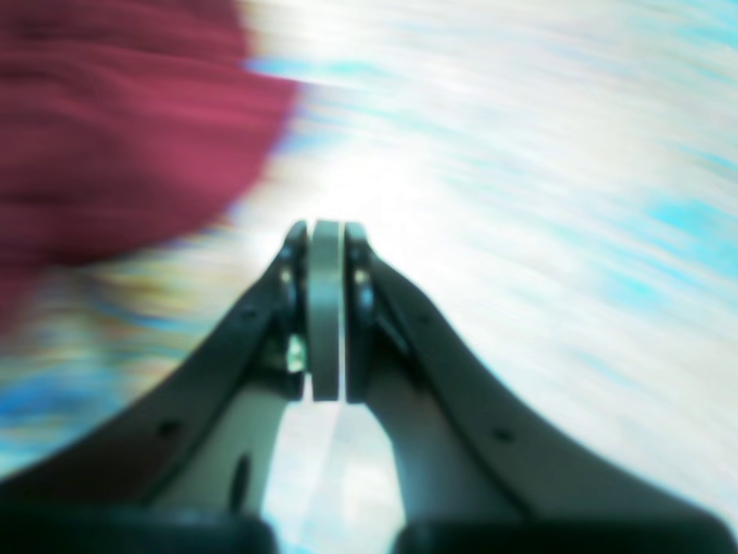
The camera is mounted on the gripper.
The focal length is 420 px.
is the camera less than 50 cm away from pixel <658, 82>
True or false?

true

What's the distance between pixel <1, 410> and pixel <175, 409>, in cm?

20.2 cm

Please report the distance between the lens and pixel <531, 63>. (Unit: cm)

32.8 cm

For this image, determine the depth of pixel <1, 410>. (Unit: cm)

18.7 cm

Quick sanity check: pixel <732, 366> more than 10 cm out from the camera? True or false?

true

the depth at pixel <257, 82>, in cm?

27.9 cm

